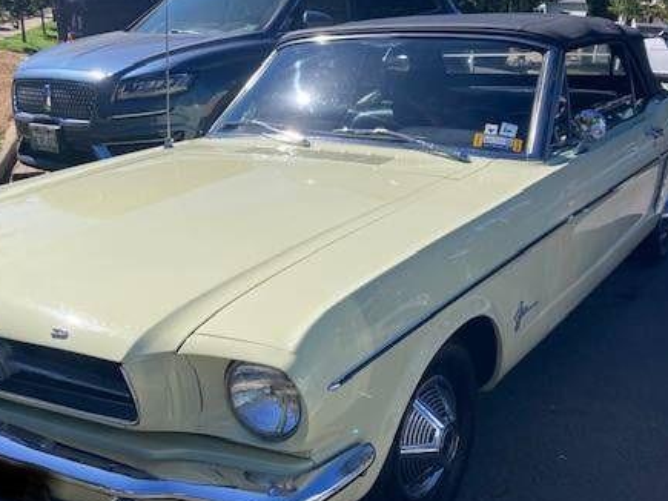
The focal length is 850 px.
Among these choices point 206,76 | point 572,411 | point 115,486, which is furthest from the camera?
point 206,76

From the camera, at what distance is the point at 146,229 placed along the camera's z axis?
110 inches

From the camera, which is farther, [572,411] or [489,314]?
[572,411]

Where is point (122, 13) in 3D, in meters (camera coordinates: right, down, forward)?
(-2.49, -2.79, 9.95)

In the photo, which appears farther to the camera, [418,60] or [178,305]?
[418,60]

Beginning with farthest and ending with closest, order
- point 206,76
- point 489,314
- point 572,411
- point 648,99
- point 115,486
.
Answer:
point 206,76 → point 648,99 → point 572,411 → point 489,314 → point 115,486

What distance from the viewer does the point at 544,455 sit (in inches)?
137

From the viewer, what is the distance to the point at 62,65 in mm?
6736

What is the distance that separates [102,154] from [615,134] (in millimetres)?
2596

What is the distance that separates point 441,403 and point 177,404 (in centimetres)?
103

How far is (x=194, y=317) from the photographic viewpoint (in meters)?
2.21

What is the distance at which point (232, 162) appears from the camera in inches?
145

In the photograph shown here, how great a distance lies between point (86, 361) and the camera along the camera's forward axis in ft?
7.41

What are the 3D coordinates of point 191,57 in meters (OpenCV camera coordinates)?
(-1.11, -1.50, 6.62)

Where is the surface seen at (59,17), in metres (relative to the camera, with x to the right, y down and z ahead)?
(-3.20, -2.71, 9.86)

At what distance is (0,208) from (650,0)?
73.1 ft

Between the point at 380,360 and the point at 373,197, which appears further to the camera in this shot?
the point at 373,197

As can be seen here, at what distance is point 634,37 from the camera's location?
5128 millimetres

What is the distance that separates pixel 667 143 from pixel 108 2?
7.01 meters

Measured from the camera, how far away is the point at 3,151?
819 cm

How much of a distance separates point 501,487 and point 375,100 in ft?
5.83

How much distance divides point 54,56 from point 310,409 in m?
5.82

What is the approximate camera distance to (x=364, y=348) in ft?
7.51
